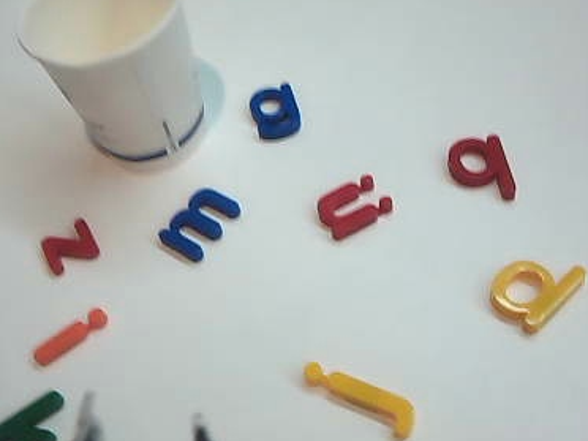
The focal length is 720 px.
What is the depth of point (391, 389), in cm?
25.5
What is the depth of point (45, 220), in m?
0.342
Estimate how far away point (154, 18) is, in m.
0.338
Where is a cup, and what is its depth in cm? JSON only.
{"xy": [114, 59], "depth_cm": 27.7}
